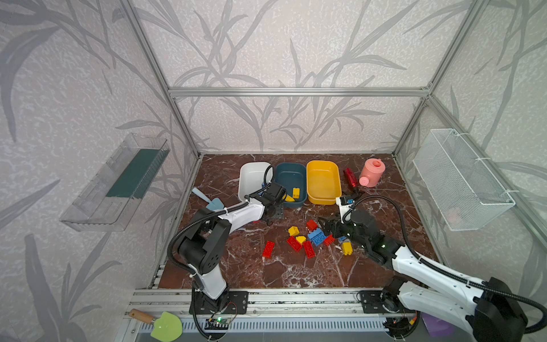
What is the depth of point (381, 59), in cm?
87.3
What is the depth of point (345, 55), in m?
0.863
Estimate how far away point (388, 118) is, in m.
1.107
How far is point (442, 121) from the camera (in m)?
0.874
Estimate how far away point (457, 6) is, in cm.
74.2
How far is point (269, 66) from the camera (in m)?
0.899
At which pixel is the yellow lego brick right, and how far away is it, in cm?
(347, 247), 84.5 cm
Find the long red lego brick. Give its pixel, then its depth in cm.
(269, 248), 86.1 cm
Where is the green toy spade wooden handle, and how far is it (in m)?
(167, 327), 0.705 m
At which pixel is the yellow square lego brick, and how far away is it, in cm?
(293, 231), 90.8 cm
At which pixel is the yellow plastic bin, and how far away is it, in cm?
(323, 181), 108.7 cm
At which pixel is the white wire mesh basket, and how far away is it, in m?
(473, 201), 0.622 m
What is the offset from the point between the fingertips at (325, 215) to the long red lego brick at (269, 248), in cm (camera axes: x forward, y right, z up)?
4.7, -22.3, -14.6
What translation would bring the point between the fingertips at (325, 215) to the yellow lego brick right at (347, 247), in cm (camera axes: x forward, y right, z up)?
3.1, 9.2, -13.5
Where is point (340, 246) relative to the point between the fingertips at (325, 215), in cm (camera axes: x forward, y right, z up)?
6.6, 7.3, -14.4
